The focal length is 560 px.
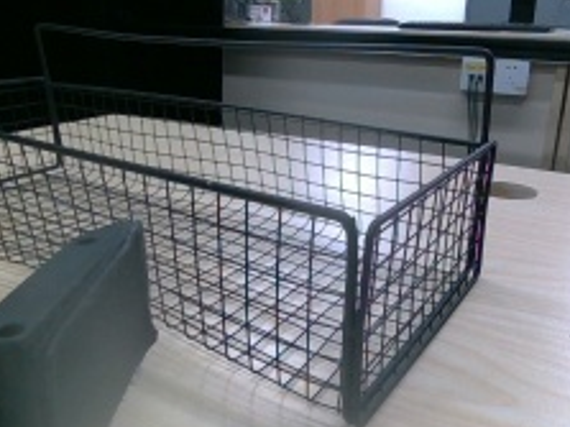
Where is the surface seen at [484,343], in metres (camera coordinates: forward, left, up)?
(0.246, -0.090, -0.059)

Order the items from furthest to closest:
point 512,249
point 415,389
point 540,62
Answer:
point 540,62
point 512,249
point 415,389

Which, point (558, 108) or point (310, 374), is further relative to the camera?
point (558, 108)

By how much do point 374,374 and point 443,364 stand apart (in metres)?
0.03

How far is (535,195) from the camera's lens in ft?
1.46

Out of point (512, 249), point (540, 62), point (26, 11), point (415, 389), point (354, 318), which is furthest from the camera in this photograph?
point (26, 11)

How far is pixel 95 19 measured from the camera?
3.679ft

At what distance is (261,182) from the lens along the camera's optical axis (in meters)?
0.48

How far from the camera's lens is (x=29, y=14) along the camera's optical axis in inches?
42.01

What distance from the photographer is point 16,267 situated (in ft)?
1.06

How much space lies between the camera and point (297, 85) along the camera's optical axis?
1.21 metres

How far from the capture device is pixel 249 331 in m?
0.25

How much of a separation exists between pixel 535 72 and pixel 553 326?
754 mm

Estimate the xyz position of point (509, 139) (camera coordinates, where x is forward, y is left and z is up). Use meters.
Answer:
(0.953, -0.396, 0.130)

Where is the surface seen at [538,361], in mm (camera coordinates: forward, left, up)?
(231, -108, -63)

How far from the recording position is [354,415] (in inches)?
7.65

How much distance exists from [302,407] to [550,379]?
10.2 centimetres

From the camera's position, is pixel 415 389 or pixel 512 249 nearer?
pixel 415 389

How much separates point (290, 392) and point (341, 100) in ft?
3.29

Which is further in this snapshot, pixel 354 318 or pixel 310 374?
pixel 310 374

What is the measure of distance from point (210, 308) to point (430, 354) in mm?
103

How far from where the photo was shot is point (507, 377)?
22.2cm

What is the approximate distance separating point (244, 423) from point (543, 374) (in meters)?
0.12
